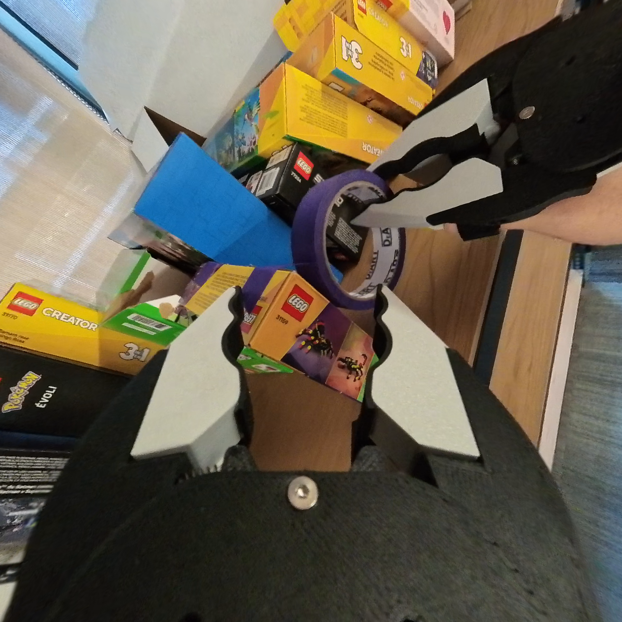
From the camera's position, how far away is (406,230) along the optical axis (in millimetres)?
305

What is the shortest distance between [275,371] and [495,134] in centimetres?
29.9

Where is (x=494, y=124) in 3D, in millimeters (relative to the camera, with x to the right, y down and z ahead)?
(109, -111, 155)

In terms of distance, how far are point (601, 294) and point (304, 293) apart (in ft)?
4.940

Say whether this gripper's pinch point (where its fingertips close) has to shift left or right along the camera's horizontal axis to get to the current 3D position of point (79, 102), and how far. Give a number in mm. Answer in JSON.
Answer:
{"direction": "left", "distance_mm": 420}

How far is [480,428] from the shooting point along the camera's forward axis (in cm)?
6.5

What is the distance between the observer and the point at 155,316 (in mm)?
220

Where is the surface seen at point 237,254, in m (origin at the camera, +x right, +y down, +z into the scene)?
(-0.069, -0.053, 0.245)

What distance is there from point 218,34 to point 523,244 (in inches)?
31.84

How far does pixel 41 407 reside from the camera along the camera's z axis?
0.903ft

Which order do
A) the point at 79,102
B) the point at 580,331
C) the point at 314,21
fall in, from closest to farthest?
1. the point at 314,21
2. the point at 79,102
3. the point at 580,331

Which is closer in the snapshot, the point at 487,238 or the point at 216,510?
the point at 216,510

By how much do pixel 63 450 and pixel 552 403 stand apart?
1343 millimetres

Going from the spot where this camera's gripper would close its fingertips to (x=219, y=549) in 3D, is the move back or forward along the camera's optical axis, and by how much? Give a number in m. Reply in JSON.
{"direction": "back", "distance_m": 0.109}

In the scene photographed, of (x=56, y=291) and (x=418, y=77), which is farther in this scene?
(x=56, y=291)

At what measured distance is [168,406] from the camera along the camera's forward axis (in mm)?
71

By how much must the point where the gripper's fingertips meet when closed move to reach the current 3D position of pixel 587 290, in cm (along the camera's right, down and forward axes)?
(116.3, -7.4, 94.5)

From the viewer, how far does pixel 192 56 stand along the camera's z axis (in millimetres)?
377

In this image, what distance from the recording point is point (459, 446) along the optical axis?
0.202 feet

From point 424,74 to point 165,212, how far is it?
394 millimetres

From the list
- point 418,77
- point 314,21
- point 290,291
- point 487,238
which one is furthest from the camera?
point 418,77

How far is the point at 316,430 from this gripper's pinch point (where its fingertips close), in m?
0.176

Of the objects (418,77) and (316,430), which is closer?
(316,430)

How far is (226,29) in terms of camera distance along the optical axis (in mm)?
352

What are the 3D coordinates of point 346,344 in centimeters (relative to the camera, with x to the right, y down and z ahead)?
(2.3, 2.1, 16.8)

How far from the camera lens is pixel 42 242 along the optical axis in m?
0.485

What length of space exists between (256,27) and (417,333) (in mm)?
481
